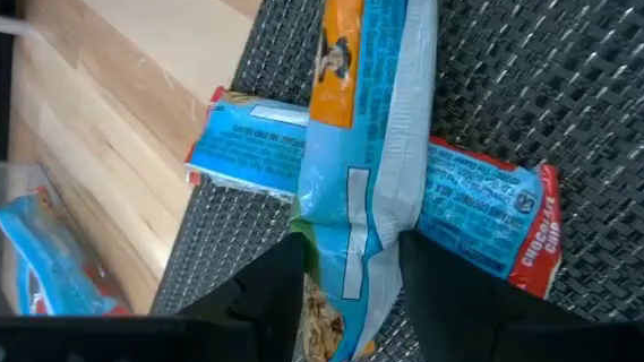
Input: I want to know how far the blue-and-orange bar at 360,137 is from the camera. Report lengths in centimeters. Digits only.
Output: 9.2
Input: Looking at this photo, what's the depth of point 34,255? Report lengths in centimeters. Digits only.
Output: 23.3
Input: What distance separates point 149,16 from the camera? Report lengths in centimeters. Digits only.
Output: 17.4
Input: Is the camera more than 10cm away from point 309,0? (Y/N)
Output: Y
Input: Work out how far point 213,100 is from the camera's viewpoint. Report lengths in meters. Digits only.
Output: 0.135
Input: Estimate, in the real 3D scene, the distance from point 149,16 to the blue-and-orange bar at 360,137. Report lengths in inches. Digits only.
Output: 5.5
